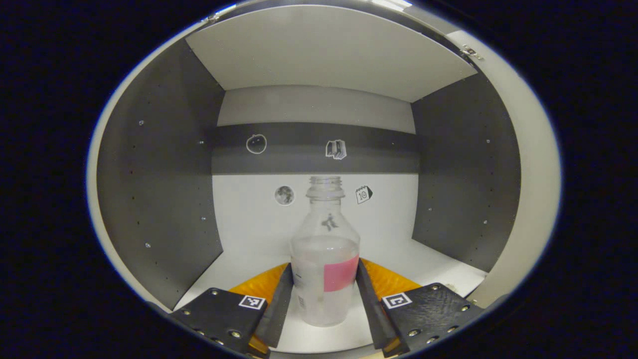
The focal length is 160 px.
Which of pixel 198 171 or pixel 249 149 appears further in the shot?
pixel 249 149

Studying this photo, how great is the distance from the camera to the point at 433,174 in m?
0.316

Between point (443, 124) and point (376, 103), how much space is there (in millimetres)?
179

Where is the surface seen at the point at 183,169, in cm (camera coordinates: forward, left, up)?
(18.2, 21.5, 2.2)

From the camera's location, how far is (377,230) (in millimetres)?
355

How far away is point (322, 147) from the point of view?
1.051 feet

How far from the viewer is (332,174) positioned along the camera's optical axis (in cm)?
32.8

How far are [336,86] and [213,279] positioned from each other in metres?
0.535

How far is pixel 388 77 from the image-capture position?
25.4cm

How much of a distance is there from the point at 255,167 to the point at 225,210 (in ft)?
0.411

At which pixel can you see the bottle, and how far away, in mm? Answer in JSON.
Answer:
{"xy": [325, 269], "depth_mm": 115}

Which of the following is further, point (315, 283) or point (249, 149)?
point (249, 149)

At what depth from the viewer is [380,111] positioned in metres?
0.339

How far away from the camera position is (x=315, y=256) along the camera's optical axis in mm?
117

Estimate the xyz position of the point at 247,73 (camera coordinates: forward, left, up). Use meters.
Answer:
(0.239, 0.152, 0.261)

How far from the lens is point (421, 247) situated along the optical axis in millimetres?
320

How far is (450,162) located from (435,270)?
260 millimetres

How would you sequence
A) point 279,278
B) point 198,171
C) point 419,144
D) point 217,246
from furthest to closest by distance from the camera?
point 419,144, point 217,246, point 198,171, point 279,278
